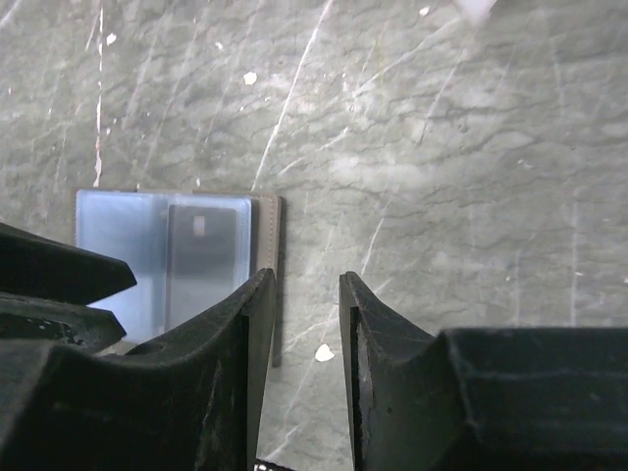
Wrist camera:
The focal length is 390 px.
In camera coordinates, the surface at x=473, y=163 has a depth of 18.1 centimetres.
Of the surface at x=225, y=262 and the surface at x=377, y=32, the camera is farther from the surface at x=225, y=262.
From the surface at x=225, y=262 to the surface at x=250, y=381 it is 11.6 centimetres.
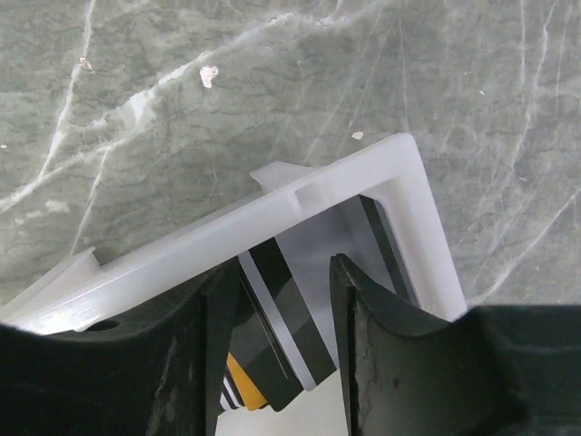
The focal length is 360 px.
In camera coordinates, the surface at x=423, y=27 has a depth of 17.8 centimetres.
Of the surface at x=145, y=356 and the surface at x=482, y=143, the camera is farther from the surface at x=482, y=143.
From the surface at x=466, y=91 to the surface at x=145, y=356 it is 19.6 centimetres.
